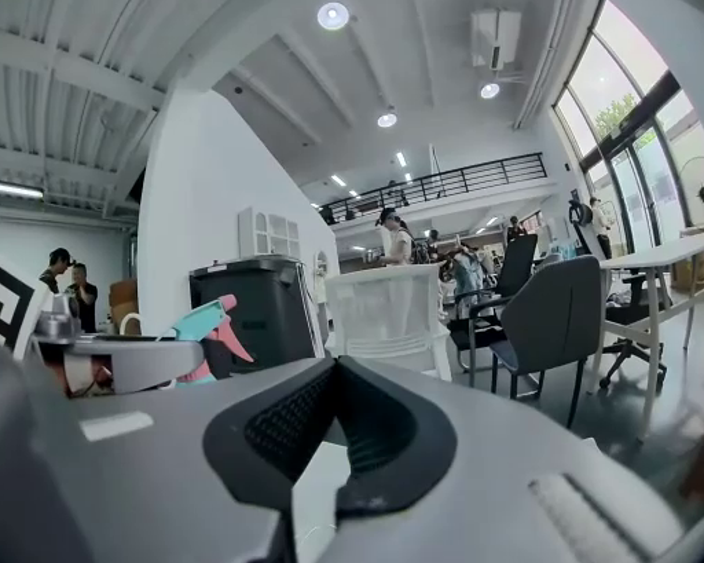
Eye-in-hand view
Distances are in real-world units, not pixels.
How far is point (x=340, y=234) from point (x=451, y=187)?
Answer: Approximately 336.4 cm.
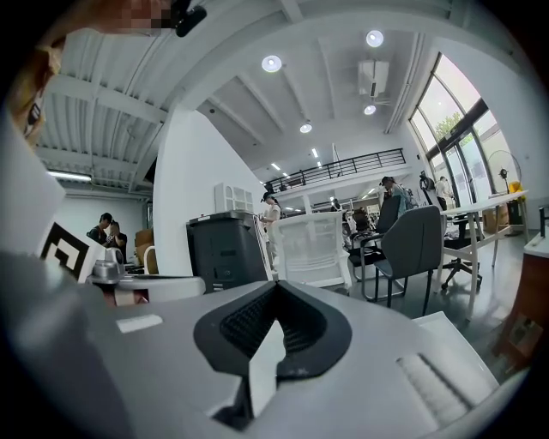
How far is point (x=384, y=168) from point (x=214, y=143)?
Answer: Approximately 583.6 cm.
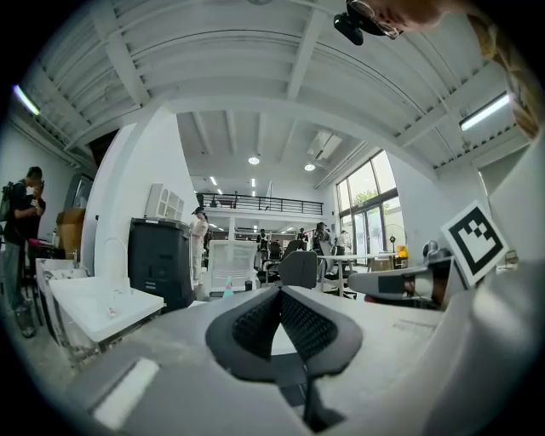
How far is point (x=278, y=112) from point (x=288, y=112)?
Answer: Approximately 11.4 cm.
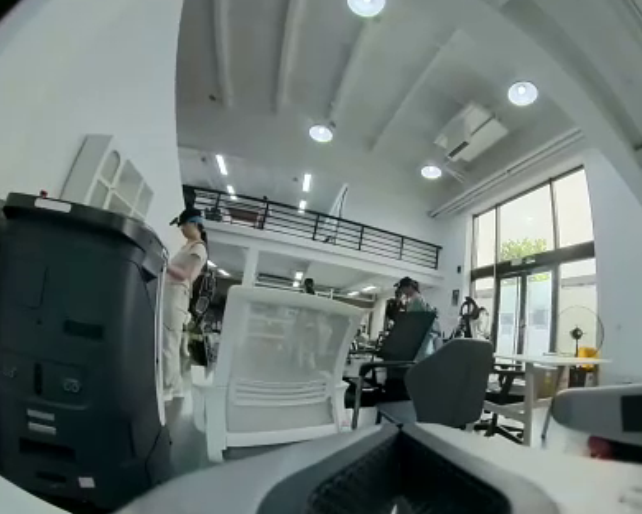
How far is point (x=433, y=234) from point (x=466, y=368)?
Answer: Approximately 613.1 cm.
